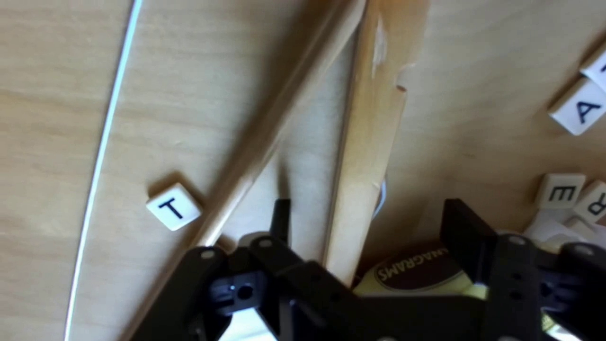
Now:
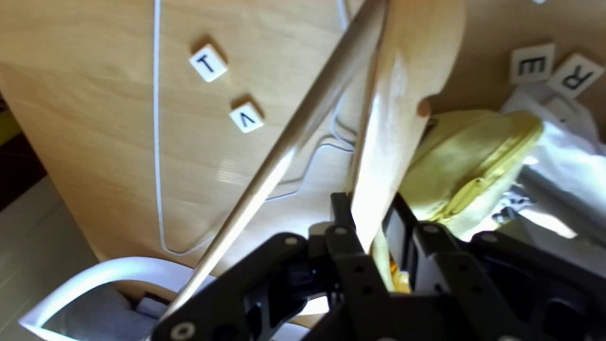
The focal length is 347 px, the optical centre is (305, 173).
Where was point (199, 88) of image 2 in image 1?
[156, 239]
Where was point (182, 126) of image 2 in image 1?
[120, 286]
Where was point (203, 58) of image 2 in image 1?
[169, 203]
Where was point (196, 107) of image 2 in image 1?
[146, 261]
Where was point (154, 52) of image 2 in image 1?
[87, 196]
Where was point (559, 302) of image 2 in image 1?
on the gripper
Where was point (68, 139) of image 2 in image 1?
out of view
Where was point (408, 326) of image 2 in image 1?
on the gripper
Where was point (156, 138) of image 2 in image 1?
[74, 306]
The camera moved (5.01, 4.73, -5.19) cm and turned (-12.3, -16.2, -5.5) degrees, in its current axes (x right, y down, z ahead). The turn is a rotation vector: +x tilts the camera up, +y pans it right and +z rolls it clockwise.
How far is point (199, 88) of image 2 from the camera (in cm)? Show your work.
In image 1: (156, 239)
Lens distortion: small
Corrected for the turn = (156, 239) rotated by (12.3, 16.2, 5.5) degrees = (262, 153)
Shift in y = 153 − 88 = 65 px
Pixels from centre = 153 − 173 = -20 px
Depth = (focal length × move down − pixels from centre × move ahead) / shift = (347 × 4.73 − (-20) × (-5.19)) / 65 = (1641.31 − 103.8) / 65 = 1537.51 / 65 = 23.7 cm
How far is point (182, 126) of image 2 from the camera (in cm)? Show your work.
In image 1: (120, 286)
Lens distortion: small
Corrected for the turn = (120, 286) rotated by (12.3, 16.2, 5.5) degrees = (232, 189)
Shift in y = 189 − 126 = 63 px
Pixels from centre = 189 − 173 = 16 px
Depth = (focal length × move down − pixels from centre × move ahead) / shift = (347 × 4.73 − 16 × (-5.19)) / 63 = (1641.31 − (-83.04)) / 63 = 1724.35 / 63 = 27.4 cm
